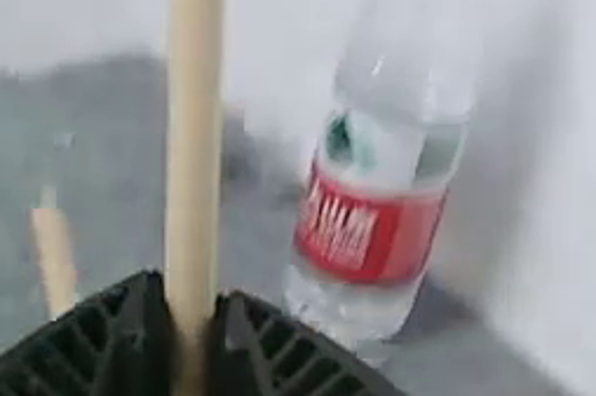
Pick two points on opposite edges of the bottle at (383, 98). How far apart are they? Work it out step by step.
True span ≈ 5.5 cm
Opposite edges: (334, 85), (468, 121)
Span in the image = √((468 − 334)² + (121 − 85)²) = 139 px
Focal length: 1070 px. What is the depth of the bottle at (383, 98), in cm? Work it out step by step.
Distance = focal length × true span ÷ span in the image = 1070 × 5.5 ÷ 139 = 42.3 cm
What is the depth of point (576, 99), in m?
0.449
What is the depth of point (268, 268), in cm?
50.6
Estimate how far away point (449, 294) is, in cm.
51.2
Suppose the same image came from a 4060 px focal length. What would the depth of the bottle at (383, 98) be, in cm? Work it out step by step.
Distance = focal length × true span ÷ span in the image = 4060 × 5.5 ÷ 139 = 160.6 cm
